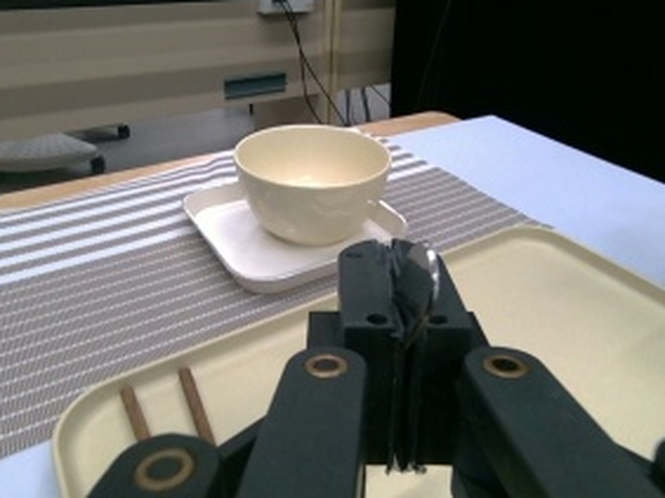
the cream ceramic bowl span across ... 10.0 cm
